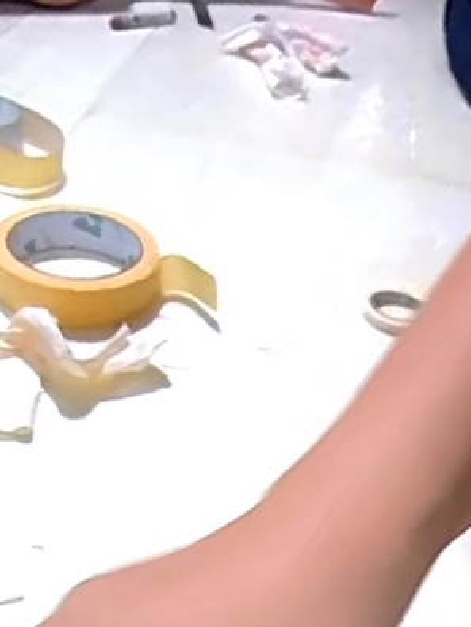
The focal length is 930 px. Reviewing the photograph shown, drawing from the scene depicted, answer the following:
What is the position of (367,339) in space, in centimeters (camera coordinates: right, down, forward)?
(7.7, 1.7, 56.5)

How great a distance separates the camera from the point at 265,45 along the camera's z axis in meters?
0.937

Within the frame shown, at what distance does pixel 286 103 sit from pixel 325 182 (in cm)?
14.3

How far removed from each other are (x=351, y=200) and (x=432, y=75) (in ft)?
1.024

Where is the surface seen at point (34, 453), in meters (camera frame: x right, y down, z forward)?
(-0.096, 0.067, 0.434)

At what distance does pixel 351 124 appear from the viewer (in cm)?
86.7

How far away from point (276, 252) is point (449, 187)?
0.672 feet

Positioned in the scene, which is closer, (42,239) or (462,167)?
(42,239)

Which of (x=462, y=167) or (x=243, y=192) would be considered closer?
(x=243, y=192)

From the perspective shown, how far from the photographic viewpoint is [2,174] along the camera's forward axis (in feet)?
2.126

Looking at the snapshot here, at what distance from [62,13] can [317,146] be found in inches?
13.48

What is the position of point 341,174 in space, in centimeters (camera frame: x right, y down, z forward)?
(8.1, -10.4, 77.0)

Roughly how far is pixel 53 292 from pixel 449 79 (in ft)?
1.950

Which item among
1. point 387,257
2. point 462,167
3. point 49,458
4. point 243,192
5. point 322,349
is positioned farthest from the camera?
point 462,167

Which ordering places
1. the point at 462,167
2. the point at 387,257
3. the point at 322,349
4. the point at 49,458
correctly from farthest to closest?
the point at 462,167 → the point at 387,257 → the point at 322,349 → the point at 49,458

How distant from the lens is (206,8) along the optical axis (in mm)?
1053

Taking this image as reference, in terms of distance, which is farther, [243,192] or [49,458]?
[243,192]

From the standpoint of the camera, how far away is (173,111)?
82.8 centimetres

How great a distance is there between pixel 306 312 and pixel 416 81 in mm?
476

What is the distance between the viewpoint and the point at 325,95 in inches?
35.34

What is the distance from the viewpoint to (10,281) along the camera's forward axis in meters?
0.527

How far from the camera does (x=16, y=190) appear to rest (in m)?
0.650

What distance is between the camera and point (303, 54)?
37.64 inches
